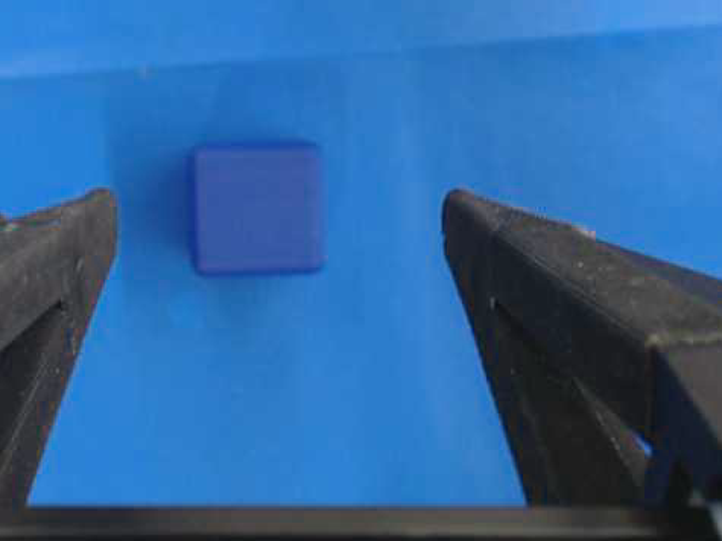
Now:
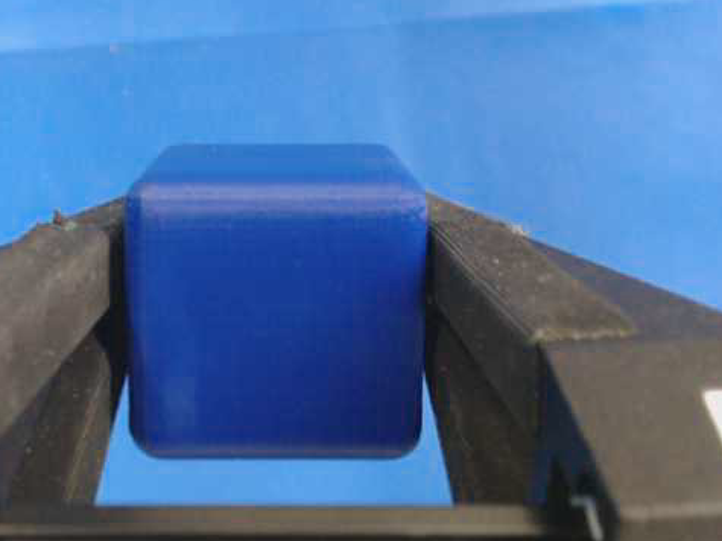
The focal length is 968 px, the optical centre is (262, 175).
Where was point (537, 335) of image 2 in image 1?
on the gripper
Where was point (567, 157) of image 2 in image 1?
[575, 178]
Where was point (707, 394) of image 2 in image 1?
moved
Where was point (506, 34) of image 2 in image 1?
[516, 60]
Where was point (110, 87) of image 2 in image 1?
[135, 111]
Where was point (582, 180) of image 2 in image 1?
[589, 200]
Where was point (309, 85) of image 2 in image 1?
[326, 109]
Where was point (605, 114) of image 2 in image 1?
[611, 137]
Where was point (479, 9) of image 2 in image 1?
[490, 36]
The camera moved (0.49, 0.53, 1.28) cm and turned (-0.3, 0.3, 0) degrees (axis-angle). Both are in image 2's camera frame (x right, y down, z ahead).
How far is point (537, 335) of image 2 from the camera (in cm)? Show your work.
Match in image 1: it moves with the camera, so can't triangulate
Depth by eye ≈ 9.7 cm
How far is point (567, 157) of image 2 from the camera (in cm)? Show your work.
Match in image 1: (575, 178)
Lens distortion: small
Corrected for the turn = (575, 178) rotated by (0.3, -0.3, 0) degrees = (569, 173)
Parallax in y = 173 - 157 = 16 px
Pixels from centre = 173 - 175 = -2 px
Depth = (focal length × move down - pixels from centre × move ahead) / parallax = (968 × 0.53 - (-2) × 1.28) / 16 = (513.04 - (-2.56)) / 16 = 515.6 / 16 = 32.2 cm
